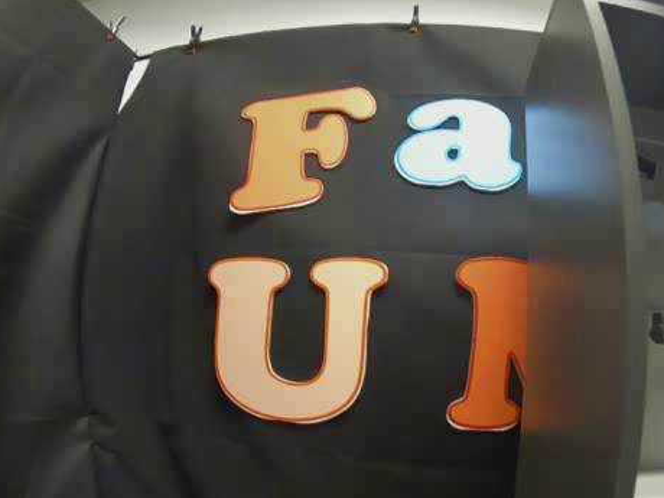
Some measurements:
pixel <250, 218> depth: 83.3 cm.
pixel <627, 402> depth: 22.7 cm.
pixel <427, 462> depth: 64.4 cm.
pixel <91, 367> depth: 77.3 cm.
